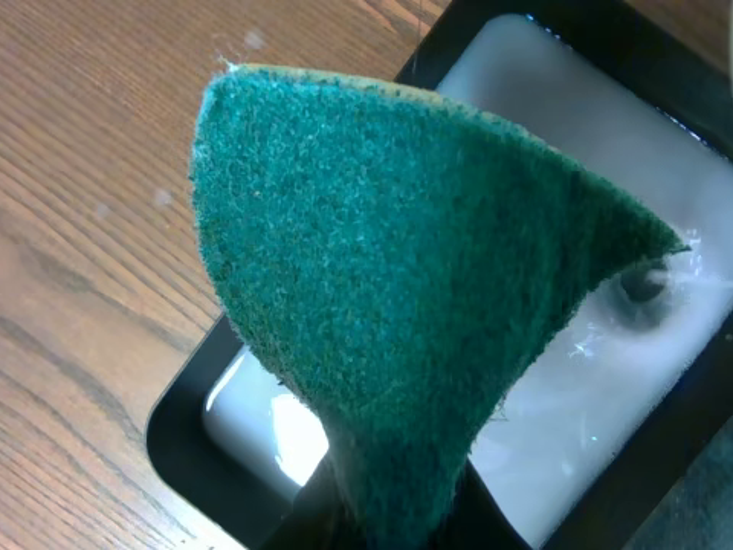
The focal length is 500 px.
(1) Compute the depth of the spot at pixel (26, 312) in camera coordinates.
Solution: about 26.4 centimeters
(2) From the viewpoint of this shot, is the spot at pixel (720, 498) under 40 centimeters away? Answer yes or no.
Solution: yes
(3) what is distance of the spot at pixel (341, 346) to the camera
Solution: about 6.2 centimeters
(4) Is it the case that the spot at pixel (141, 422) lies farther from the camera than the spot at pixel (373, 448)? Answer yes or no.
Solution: yes
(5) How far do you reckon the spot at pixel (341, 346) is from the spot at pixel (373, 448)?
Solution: about 1.3 centimeters
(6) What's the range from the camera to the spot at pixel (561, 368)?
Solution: about 22.9 centimeters
